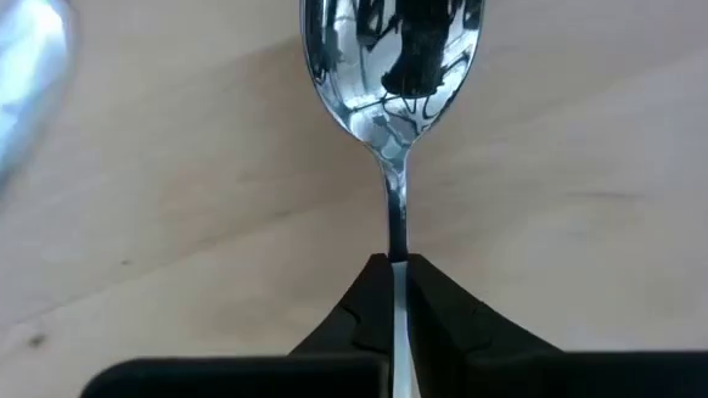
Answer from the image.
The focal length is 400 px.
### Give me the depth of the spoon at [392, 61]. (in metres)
0.093 m.

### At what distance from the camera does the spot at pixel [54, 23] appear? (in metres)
0.105 m.

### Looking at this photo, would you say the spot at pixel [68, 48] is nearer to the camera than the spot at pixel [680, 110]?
Yes.

